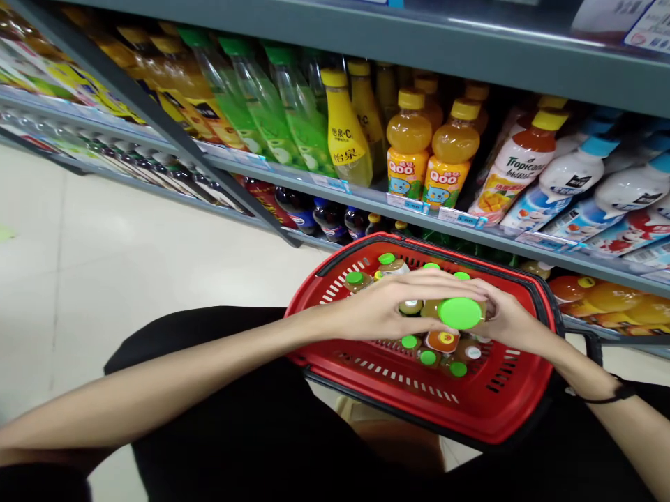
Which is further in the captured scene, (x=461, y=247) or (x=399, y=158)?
(x=461, y=247)

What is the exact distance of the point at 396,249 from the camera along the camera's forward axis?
21.43 inches

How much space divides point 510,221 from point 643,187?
0.15 meters

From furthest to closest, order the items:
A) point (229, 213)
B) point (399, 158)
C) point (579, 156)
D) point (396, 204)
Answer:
point (229, 213) > point (396, 204) > point (399, 158) > point (579, 156)

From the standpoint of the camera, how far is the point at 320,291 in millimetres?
514

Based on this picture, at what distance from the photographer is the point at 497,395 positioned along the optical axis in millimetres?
334

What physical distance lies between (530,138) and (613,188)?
0.415 feet

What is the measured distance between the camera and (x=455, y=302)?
7.20 inches

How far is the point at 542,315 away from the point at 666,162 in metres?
0.36

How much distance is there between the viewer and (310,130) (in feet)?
1.18

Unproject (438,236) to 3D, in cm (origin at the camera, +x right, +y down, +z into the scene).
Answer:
(24.4, -4.6, 49.9)

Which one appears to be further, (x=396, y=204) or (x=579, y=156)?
(x=396, y=204)

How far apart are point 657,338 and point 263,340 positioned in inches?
38.07

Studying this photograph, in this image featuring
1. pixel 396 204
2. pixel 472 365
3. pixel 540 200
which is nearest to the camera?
pixel 540 200

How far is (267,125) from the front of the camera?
15.50 inches

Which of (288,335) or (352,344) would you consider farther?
(352,344)

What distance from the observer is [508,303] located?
21.8cm

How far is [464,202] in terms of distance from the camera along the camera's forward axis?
37.2 centimetres

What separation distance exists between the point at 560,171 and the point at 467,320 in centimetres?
24.9

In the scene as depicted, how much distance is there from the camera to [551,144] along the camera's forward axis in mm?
177

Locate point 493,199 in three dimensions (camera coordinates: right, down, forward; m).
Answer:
(0.219, -0.100, 0.263)

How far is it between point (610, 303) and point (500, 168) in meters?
0.54

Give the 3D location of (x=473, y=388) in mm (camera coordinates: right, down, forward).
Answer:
(282, 392, 408)
